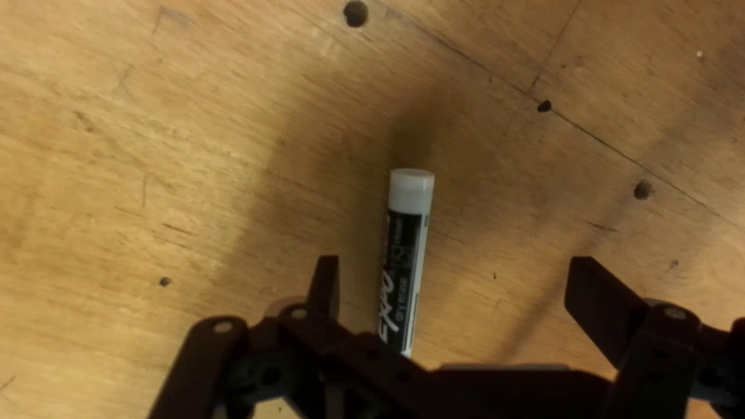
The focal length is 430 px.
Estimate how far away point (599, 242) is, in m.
0.21
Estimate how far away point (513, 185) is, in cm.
19.2
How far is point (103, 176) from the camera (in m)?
0.16
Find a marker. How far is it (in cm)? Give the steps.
Position in the image: (412, 181)
Endpoints: (383, 259), (423, 264)
Size in the image = √((423 - 383)² + (264 - 259)²) = 40 px
True size ≈ 1.6 cm
Distance = focal length × true size / size in the image = 430 × 1.6 / 40 = 17.2 cm
